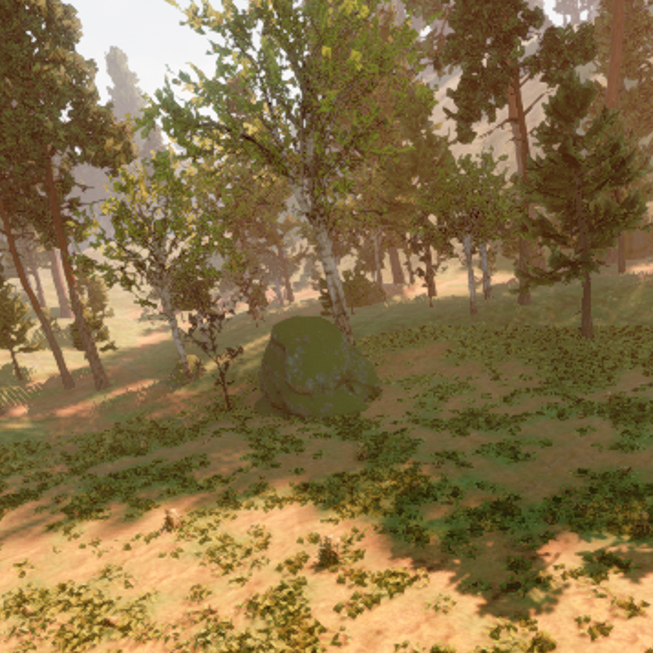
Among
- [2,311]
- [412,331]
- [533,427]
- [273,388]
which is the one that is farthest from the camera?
[2,311]

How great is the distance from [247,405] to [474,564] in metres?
22.2

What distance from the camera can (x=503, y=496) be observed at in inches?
769

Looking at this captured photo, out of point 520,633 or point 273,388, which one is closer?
point 520,633

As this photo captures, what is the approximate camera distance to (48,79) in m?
38.1

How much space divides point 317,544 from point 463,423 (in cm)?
1247

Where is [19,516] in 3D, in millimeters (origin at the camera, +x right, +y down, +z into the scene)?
(-12446, 7809, 23029)

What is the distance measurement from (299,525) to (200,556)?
334 cm

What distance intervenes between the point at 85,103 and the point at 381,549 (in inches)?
1484

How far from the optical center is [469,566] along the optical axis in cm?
1537

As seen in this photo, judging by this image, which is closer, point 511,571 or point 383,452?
point 511,571

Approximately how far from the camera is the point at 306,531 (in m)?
18.4

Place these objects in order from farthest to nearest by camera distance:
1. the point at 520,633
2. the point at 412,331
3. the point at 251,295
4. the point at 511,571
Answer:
the point at 251,295 > the point at 412,331 > the point at 511,571 > the point at 520,633

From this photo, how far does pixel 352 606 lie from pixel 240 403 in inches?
901

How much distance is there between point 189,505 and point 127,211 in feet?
77.6

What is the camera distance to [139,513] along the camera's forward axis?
21.6 m

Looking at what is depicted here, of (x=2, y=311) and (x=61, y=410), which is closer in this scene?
(x=61, y=410)

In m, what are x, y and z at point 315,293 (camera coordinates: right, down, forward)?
(-1.43, -3.81, 81.14)

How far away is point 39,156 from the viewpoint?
132 feet

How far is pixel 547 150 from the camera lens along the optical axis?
121 feet

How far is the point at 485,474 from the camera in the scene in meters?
21.4

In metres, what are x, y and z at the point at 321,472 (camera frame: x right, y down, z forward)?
(-0.22, 6.04, 23.09)

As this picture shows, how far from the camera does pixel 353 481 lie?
2170 centimetres
